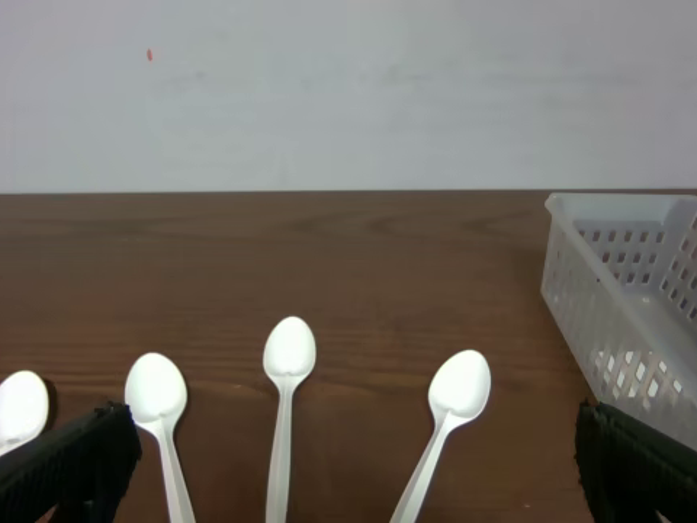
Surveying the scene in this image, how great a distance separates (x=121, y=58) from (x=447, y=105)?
37.8 cm

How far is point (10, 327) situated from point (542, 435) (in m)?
0.409

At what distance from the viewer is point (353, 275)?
0.447 metres

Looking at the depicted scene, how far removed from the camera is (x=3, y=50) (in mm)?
526

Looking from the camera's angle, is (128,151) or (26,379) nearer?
(26,379)

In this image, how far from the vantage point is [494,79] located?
54.2 centimetres

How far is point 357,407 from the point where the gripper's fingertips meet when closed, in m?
0.225

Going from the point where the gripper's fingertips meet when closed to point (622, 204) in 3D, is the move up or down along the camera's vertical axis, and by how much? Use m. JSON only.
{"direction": "up", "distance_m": 0.080}

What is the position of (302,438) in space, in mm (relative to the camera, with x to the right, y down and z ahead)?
(-28, 109, 291)

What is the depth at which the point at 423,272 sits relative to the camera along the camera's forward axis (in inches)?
17.80

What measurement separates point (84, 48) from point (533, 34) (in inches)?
19.65

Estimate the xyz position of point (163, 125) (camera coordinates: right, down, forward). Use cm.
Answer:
(-22.4, -16.4, 57.1)

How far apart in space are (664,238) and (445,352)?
0.705 feet

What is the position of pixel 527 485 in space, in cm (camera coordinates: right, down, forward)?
(10.1, 12.7, 26.3)

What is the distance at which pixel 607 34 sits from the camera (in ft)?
1.701

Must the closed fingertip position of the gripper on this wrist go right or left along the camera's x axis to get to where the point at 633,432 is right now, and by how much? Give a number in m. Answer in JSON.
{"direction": "right", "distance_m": 0.048}

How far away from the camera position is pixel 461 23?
1.671ft

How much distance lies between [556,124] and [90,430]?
0.609 m

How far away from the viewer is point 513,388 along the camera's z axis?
32.6 cm

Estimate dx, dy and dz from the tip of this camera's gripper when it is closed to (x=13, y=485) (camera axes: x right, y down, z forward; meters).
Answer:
(-0.045, -0.003, -0.031)

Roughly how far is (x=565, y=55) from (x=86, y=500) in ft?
1.970

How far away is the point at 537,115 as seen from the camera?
566 millimetres

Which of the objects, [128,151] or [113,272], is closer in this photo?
[113,272]

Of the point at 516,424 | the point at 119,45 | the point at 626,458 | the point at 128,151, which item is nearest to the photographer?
the point at 626,458

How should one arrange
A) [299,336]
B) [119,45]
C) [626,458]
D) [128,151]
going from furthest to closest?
[128,151], [119,45], [299,336], [626,458]

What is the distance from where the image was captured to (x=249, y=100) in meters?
0.554
